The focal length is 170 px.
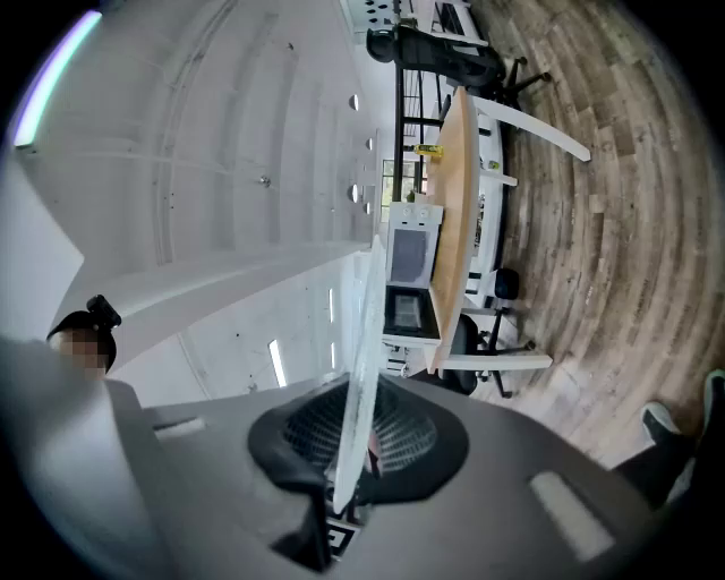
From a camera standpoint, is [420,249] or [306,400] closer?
[306,400]

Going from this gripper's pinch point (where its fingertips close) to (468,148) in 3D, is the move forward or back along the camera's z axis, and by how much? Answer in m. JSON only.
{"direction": "forward", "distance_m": 0.317}

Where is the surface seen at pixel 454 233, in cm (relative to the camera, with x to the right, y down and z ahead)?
(33.5, -19.8, 56.2)

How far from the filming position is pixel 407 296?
0.83 m

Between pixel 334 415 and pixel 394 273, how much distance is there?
83.9cm

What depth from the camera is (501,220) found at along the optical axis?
1132 mm

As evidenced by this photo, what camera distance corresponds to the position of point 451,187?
0.59 meters

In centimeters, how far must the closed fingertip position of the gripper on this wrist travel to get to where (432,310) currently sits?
68.6

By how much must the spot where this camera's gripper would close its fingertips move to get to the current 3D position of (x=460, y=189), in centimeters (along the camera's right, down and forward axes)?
(34.6, -39.5, 39.0)

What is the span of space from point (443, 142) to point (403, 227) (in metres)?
0.49

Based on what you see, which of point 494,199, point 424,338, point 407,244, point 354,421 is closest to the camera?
point 354,421

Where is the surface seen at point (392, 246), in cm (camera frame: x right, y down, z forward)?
(14.9, -20.9, 82.8)

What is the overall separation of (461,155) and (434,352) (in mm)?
754

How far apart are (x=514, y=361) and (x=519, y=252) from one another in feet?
2.70

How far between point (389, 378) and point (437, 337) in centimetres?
56.6

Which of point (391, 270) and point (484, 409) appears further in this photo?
point (391, 270)

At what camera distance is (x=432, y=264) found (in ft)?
2.71

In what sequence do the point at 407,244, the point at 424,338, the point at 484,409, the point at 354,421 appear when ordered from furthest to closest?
the point at 407,244, the point at 424,338, the point at 354,421, the point at 484,409

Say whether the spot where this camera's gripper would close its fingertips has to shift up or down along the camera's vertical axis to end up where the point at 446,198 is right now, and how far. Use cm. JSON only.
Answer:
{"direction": "up", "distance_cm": 44.5}

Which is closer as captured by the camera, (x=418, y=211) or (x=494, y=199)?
(x=418, y=211)

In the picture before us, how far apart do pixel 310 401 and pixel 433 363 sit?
0.73 m

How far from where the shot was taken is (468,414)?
2.20 inches

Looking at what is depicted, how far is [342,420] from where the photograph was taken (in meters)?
0.09

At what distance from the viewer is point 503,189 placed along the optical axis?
3.428 feet

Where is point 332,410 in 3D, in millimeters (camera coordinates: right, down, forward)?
(-17, 67, 82)

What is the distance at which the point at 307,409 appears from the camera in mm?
65

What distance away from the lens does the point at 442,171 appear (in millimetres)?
698
